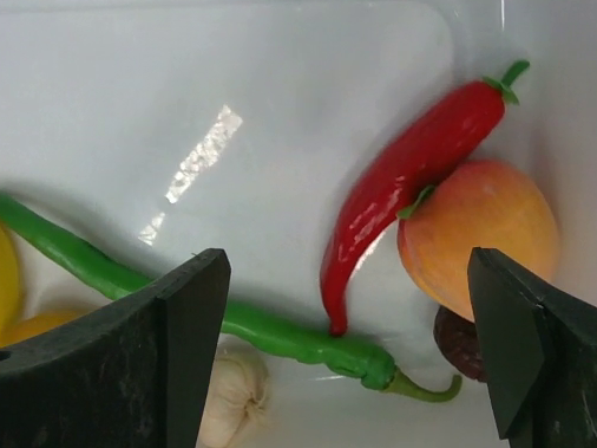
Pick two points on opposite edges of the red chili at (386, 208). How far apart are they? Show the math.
Real span ≈ 14.0 cm
Endpoints: (321, 296), (484, 79)
Apparent span = √((484 - 321)² + (296 - 79)²) = 271 px
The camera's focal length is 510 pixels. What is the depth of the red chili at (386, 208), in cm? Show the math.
Depth = focal length × real span / apparent span = 510 × 14.0 / 271 = 26.3 cm
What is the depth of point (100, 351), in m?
0.078
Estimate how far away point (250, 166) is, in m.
0.263
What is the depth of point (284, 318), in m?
0.295
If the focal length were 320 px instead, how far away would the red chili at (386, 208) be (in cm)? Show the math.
Depth = focal length × real span / apparent span = 320 × 14.0 / 271 = 16.5 cm
